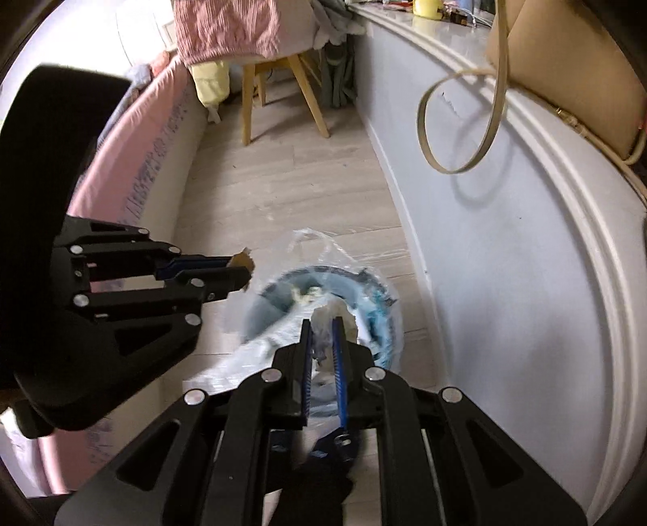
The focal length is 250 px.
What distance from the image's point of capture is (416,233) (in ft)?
2.211

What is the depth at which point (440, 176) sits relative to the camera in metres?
0.447

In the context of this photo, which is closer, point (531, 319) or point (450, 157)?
point (531, 319)

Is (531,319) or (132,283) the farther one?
(132,283)

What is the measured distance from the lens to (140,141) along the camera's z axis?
627 mm

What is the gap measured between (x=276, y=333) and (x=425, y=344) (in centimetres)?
45.4

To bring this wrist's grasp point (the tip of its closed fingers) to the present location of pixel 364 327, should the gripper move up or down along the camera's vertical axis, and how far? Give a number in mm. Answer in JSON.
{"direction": "down", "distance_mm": 62}

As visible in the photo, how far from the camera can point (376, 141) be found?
872 millimetres

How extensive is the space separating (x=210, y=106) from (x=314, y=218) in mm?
1003

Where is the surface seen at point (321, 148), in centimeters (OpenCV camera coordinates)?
(0.1, -50.6, 96.4)

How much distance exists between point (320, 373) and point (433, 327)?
0.578 m

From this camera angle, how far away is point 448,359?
0.529 meters

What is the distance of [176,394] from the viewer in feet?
2.089

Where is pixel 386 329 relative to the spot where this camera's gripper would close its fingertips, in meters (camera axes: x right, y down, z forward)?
(0.099, 0.058, 0.235)

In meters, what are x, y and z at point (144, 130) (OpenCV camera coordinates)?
(-0.659, -0.517, 0.641)

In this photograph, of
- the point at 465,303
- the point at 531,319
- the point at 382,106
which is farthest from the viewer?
the point at 382,106

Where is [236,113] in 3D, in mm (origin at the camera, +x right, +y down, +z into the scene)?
(-499, -913, 1198)

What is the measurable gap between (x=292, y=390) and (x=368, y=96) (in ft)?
3.535

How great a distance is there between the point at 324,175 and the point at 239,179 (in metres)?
0.356

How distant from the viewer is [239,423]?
55mm

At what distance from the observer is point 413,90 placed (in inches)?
17.06

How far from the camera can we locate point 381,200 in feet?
2.698

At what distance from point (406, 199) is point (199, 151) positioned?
41.82 inches

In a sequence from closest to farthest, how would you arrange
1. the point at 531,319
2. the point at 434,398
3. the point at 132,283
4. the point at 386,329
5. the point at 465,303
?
the point at 434,398 → the point at 531,319 → the point at 386,329 → the point at 465,303 → the point at 132,283

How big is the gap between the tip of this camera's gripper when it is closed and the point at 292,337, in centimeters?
25.3

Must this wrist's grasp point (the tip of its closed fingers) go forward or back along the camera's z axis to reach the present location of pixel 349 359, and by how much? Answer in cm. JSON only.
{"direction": "back", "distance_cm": 4.0}

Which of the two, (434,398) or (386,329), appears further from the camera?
(386,329)
